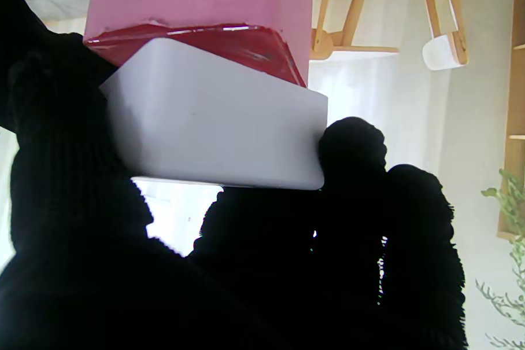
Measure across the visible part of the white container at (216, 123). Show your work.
Physical span: about 3.4 cm
Edges: (207, 182), (219, 56)
Apparent span = sqrt((219 - 207)^2 + (182 - 56)^2) = 127 px
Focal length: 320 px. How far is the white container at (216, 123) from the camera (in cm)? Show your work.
Distance from the camera = focal length * physical span / apparent span = 320 * 3.4 / 127 = 8.6 cm
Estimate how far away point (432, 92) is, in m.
0.409
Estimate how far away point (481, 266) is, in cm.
35.7
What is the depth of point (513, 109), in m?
0.366
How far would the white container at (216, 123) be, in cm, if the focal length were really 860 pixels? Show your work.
Distance from the camera = focal length * physical span / apparent span = 860 * 3.4 / 127 = 23.0 cm
